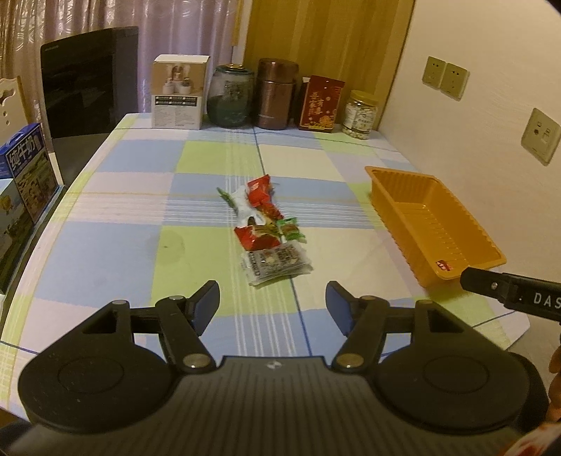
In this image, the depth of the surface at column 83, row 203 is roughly 0.365 m.
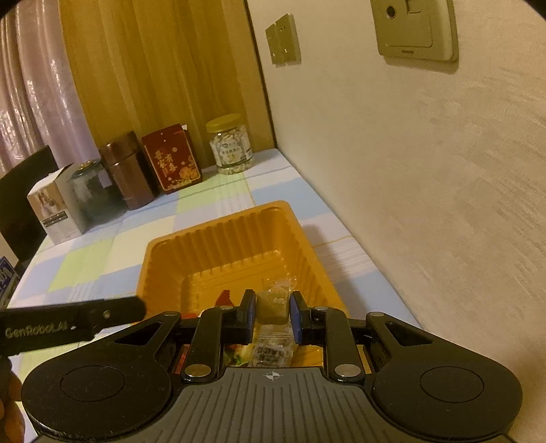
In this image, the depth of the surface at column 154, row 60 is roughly 0.493 m.
